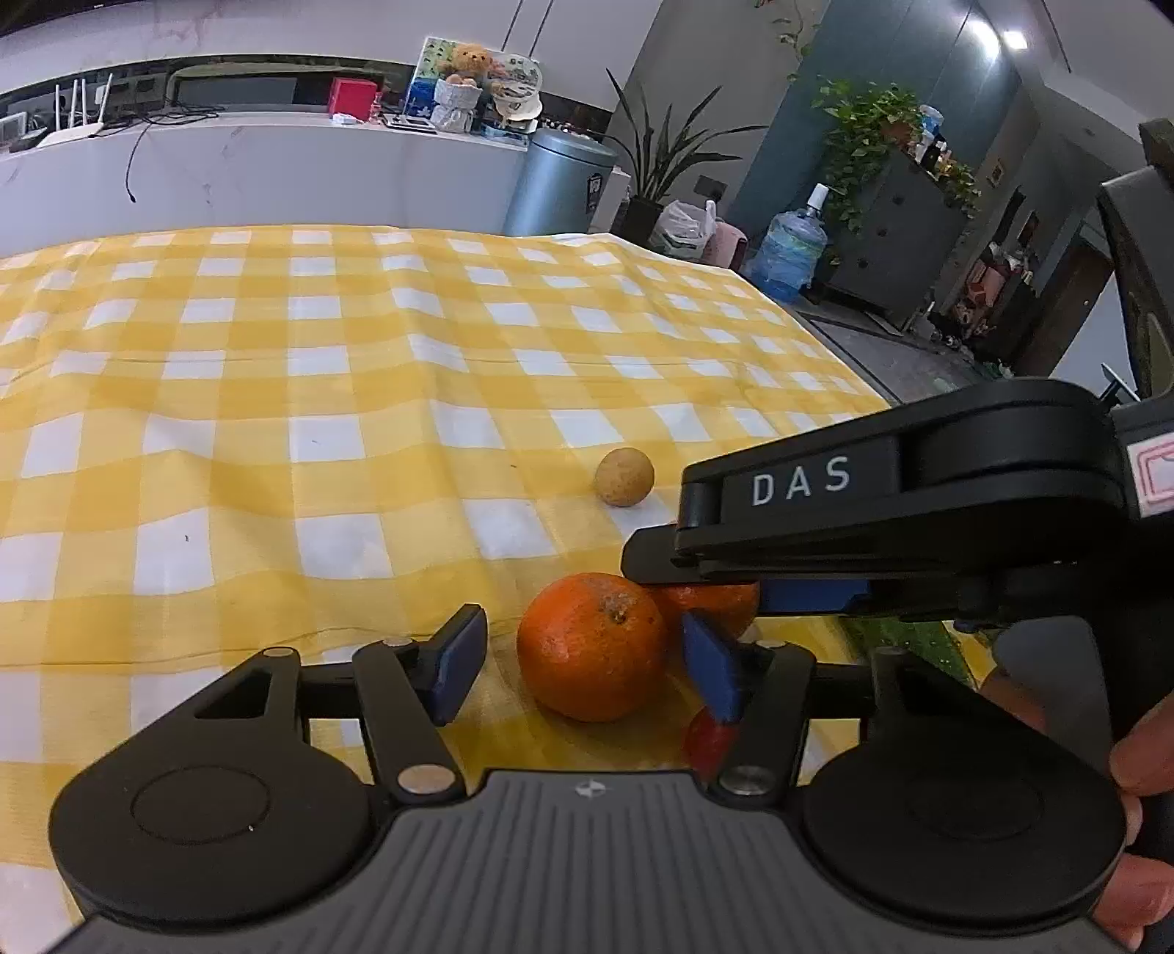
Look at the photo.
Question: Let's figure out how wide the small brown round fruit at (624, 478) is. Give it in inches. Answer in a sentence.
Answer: The small brown round fruit at (624, 478) is roughly 1.0 in across.

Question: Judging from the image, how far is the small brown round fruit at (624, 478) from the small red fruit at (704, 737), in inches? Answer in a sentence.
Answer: The actual distance between the small brown round fruit at (624, 478) and the small red fruit at (704, 737) is close to 4.4 in.

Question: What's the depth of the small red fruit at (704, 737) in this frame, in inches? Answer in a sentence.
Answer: The small red fruit at (704, 737) has a depth from the camera of 5.7 in.

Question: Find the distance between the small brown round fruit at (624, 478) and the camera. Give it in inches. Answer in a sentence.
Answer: The small brown round fruit at (624, 478) lies at roughly 8.8 in from the camera.

